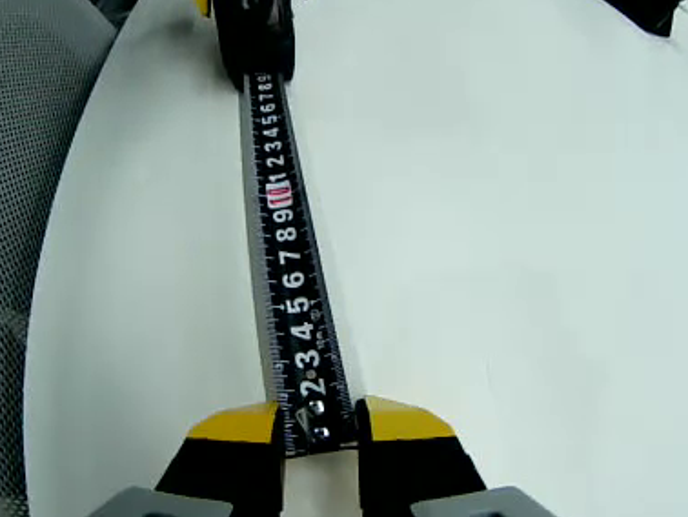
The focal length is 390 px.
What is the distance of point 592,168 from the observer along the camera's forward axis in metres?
0.19

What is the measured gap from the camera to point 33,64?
18.6cm

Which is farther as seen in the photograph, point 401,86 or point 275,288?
point 401,86

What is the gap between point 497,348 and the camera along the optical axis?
0.14 metres

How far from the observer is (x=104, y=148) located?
18.9 centimetres

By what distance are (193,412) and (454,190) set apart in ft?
0.48

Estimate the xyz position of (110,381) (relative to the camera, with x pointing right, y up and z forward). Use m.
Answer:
(-0.091, -0.051, 0.128)

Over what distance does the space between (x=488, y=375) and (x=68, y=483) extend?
0.17m

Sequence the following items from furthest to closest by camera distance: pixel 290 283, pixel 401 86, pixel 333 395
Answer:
pixel 401 86 > pixel 290 283 > pixel 333 395

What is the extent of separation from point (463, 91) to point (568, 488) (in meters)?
0.22

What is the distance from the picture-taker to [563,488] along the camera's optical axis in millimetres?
112

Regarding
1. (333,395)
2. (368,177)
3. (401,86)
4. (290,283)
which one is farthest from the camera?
(401,86)

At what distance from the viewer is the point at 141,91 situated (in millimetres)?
214

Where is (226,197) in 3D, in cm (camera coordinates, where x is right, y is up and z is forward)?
(-5.4, 2.8, 17.2)

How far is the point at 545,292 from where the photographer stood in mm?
152

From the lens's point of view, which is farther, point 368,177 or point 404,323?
point 368,177

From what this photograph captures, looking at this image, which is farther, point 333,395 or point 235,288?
point 235,288

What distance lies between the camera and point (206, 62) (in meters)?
0.23

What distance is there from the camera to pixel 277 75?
0.20 metres

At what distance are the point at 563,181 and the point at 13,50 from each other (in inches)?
14.32

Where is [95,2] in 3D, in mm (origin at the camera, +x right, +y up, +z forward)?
(-881, 906, 945)

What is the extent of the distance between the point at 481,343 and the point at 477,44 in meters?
0.22

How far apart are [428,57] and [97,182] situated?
0.22m
